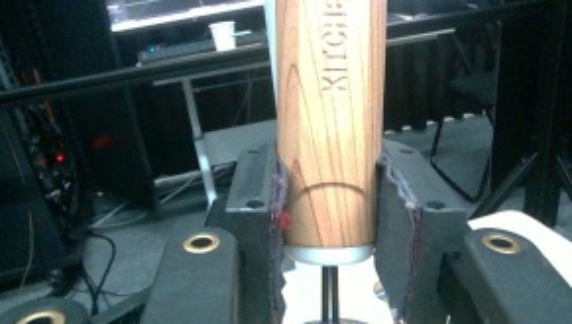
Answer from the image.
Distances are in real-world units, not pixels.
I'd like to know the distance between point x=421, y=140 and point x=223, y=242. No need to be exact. 231 cm
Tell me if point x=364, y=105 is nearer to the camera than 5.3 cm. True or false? false
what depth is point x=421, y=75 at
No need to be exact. 228 cm
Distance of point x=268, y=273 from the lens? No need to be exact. 8 cm
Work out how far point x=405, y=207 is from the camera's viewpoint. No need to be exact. 8 cm
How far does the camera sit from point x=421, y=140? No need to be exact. 226 cm
